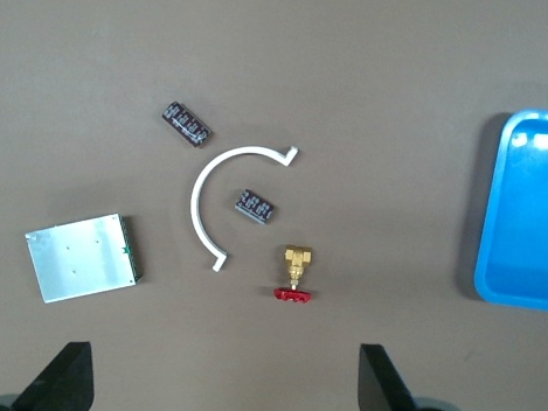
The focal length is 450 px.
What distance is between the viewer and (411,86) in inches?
24.40

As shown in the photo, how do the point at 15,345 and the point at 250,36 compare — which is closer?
the point at 250,36

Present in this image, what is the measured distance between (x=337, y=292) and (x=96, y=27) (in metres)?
0.493

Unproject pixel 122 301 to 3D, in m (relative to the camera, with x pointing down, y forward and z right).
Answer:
(0.138, 0.641, -0.218)

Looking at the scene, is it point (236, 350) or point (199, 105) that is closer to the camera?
point (199, 105)

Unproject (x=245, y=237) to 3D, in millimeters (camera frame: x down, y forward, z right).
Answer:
(45, 636, -40)

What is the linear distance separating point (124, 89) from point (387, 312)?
48.3cm

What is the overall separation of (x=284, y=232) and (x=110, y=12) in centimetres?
38.1

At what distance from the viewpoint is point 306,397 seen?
26.34 inches

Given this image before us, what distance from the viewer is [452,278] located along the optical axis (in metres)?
0.655

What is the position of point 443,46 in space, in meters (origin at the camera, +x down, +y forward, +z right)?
(-0.215, 0.615, 0.228)

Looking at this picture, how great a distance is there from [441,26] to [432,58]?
0.044m

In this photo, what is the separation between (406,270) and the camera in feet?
2.136

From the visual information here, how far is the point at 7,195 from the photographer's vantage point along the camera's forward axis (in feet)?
2.018

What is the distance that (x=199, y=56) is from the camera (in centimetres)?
60.3

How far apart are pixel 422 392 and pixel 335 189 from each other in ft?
1.074

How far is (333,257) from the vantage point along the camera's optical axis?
645 millimetres

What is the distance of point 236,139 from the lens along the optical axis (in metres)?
0.619

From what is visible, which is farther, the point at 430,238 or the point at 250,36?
the point at 430,238

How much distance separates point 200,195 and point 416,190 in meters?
0.300

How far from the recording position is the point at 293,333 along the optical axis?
0.656 metres
